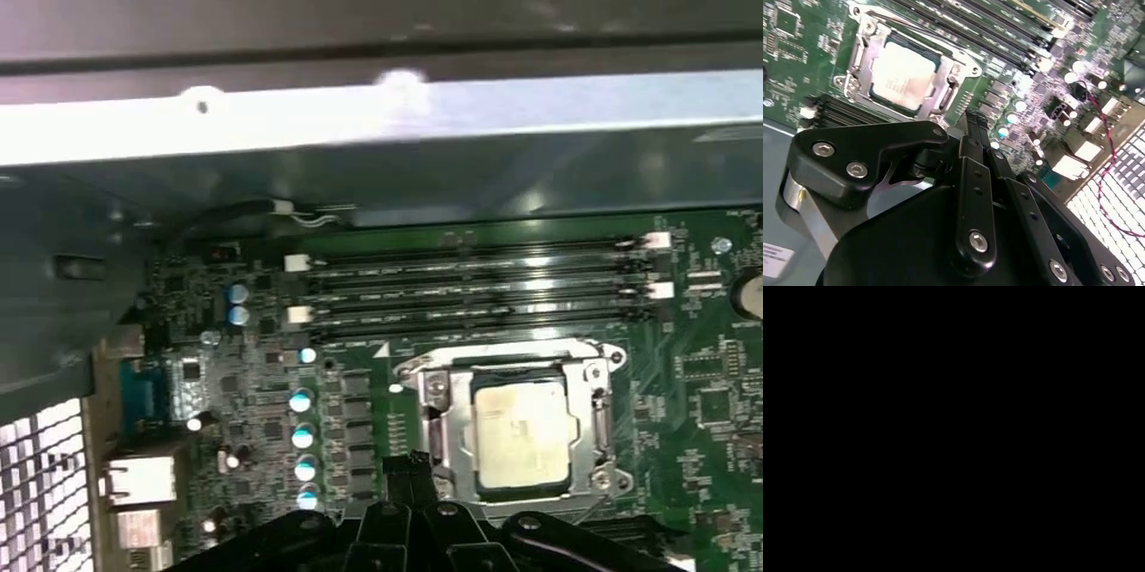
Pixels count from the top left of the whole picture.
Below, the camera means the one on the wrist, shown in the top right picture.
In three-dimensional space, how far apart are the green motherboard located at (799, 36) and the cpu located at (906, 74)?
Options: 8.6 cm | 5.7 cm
8.6 cm
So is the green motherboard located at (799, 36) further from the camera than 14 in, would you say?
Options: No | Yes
No
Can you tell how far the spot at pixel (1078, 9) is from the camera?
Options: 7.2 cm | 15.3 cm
15.3 cm
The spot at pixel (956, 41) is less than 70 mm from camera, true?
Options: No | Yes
No
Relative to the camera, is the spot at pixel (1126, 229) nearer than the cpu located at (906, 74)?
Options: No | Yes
Yes
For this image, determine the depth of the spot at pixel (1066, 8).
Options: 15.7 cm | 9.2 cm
15.7 cm
